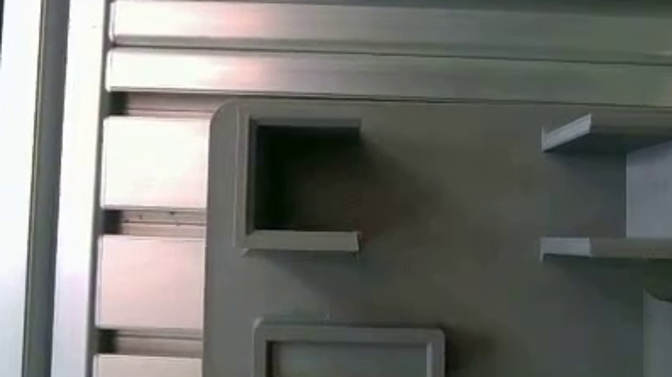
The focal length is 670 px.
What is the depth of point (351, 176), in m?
0.217
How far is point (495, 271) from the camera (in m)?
0.215
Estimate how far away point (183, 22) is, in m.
0.228
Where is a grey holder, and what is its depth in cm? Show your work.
Location: (659, 151)
Edge pixels: (626, 115), (626, 257)
Span in the image = 257 - 115 = 142 px
Real span ≈ 3.8 cm
Depth = focal length * real span / span in the image = 670 * 3.8 / 142 = 17.9 cm
